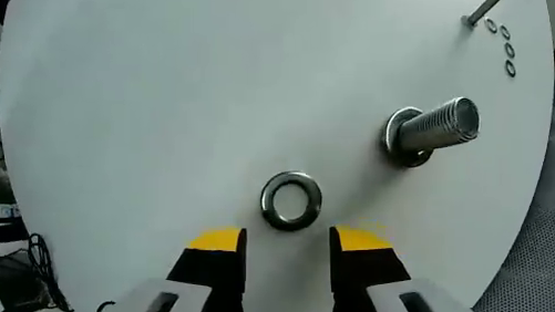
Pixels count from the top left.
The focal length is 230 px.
Considering only the short metal cylinder at pixel (451, 124) and the dark steel washer at pixel (300, 179), is the dark steel washer at pixel (300, 179) in the background or the foreground?
the background
If I exchange the positions of the short metal cylinder at pixel (451, 124) and the dark steel washer at pixel (300, 179), which way does the dark steel washer at pixel (300, 179) travel in this photo, left or right?
right
If one person said the short metal cylinder at pixel (451, 124) is left of the dark steel washer at pixel (300, 179) and another said the dark steel washer at pixel (300, 179) is left of the short metal cylinder at pixel (451, 124), which claim would be wrong, the second claim or the first claim?
the first claim
